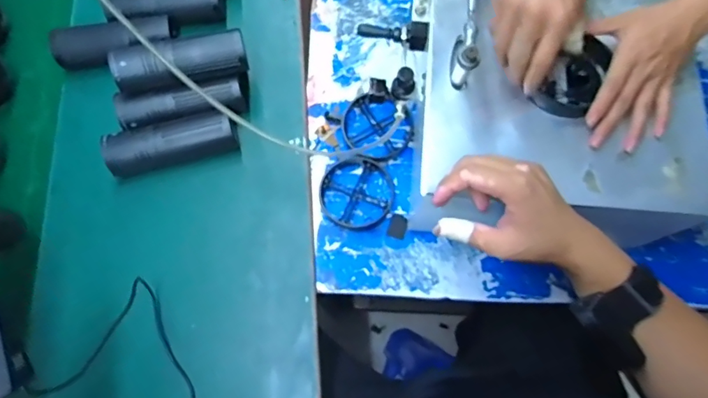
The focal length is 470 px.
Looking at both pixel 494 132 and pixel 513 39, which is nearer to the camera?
pixel 513 39

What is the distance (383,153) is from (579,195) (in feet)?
0.90

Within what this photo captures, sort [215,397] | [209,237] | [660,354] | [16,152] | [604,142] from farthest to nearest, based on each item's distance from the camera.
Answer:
[16,152] > [209,237] > [215,397] > [604,142] > [660,354]

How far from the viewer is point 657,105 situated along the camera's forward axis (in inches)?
19.70

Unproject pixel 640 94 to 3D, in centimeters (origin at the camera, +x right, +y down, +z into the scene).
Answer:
(30.2, -11.0, 49.3)

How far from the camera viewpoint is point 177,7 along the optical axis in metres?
0.68

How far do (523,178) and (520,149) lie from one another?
3.66 inches

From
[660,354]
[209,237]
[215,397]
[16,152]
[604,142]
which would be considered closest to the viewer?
[660,354]

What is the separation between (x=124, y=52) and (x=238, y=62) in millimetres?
141

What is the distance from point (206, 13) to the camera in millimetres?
693

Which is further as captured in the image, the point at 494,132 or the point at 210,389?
the point at 210,389

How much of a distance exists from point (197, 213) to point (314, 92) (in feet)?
0.80

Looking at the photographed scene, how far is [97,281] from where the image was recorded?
1.899ft

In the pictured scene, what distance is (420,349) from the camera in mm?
1050

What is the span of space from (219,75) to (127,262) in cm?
26.4

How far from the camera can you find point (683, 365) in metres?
0.41

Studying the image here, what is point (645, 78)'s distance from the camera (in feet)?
1.60

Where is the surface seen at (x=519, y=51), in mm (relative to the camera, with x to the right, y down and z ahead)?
(163, -146, 462)

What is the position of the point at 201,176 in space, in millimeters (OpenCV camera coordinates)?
(-214, -32, 664)

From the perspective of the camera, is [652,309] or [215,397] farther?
[215,397]

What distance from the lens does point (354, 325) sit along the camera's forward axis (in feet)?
4.12

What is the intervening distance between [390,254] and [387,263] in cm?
1.3

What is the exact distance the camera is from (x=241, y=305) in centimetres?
59.4
